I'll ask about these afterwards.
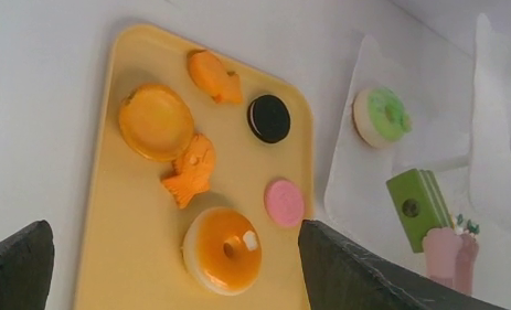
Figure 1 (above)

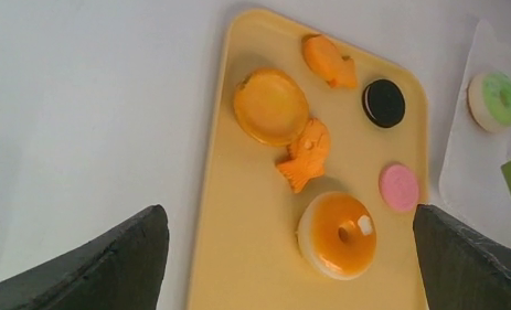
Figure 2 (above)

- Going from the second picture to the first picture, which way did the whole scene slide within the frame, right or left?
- Left.
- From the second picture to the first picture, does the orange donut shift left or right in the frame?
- Left.
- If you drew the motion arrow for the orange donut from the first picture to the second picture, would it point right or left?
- Right.
